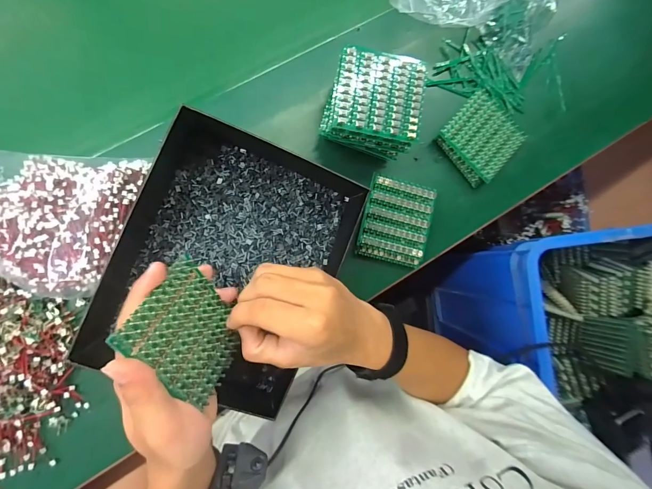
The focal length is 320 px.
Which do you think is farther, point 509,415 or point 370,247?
point 370,247

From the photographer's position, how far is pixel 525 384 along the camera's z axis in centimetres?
33.8

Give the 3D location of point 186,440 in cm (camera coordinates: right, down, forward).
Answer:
(-8.9, 12.5, 20.6)

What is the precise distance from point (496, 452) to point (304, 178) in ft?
0.98

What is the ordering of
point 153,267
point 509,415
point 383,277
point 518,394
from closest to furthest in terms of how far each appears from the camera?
point 153,267 → point 509,415 → point 518,394 → point 383,277

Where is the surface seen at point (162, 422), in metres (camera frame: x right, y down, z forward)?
(-0.099, 0.107, 0.194)

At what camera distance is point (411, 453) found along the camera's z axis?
0.28 m

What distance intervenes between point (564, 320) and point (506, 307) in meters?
0.21

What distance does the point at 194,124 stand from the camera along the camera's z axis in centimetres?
32.0

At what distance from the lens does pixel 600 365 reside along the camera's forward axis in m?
0.59

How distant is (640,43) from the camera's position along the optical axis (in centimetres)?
50.2

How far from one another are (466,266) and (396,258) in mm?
338

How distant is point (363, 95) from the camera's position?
1.028 ft

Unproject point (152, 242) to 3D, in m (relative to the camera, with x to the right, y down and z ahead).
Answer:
(-0.170, -0.002, 0.317)

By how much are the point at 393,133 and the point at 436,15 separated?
0.17 metres

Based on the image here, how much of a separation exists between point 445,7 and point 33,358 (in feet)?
1.90

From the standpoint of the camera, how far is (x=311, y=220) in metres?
0.34

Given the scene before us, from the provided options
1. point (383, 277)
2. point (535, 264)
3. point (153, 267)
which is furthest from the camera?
point (535, 264)

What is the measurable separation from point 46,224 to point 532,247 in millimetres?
607

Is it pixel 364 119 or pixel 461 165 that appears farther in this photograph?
pixel 461 165

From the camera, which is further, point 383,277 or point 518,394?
point 383,277

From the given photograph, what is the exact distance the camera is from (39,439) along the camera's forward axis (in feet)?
1.10

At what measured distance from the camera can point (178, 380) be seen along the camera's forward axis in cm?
22.1
